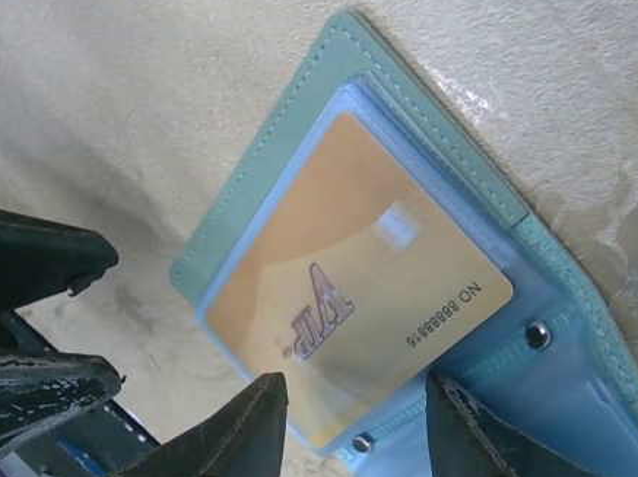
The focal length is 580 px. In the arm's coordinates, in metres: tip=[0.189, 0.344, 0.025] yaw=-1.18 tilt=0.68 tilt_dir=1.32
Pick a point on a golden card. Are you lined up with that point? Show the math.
Golden card: at (358, 285)
Spot straight below the gripper: (360, 379)
Offset right in the picture ≈ -0.001 m
Offset up in the picture ≈ 0.027 m
Picture right, in the arm's axes = (cos(yaw), sin(yaw)) = (cos(-1.18), sin(-1.18)) = (0.381, -0.925)
Picture up, in the arm's axes = (-sin(yaw), cos(yaw)) = (0.925, 0.381)
Move = offset right · picture right + offset up · picture up = -0.001 · (0.381, -0.925) + 0.027 · (0.925, 0.381) = (0.025, 0.011) m
Target = tip + move = (0.189, 0.344) + (0.025, 0.011) = (0.214, 0.355) m
Distance to move = √(0.025² + 0.011²) = 0.027 m
Lined up (within 0.02 m)? 0.027 ≥ 0.02, so no
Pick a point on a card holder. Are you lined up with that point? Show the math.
Card holder: at (546, 362)
Spot straight below the gripper: (360, 379)
Offset right in the picture ≈ 0.046 m
Offset up in the picture ≈ 0.019 m
Picture right, in the arm's axes = (cos(yaw), sin(yaw)) = (cos(-1.18), sin(-1.18)) = (0.381, -0.925)
Picture up, in the arm's axes = (-sin(yaw), cos(yaw)) = (0.925, 0.381)
Move = offset right · picture right + offset up · picture up = 0.046 · (0.381, -0.925) + 0.019 · (0.925, 0.381) = (0.035, -0.035) m
Target = tip + move = (0.189, 0.344) + (0.035, -0.035) = (0.224, 0.309) m
Distance to move = √(0.035² + (-0.035)²) = 0.049 m
Lined up (within 0.02 m)? 0.049 ≥ 0.02, so no
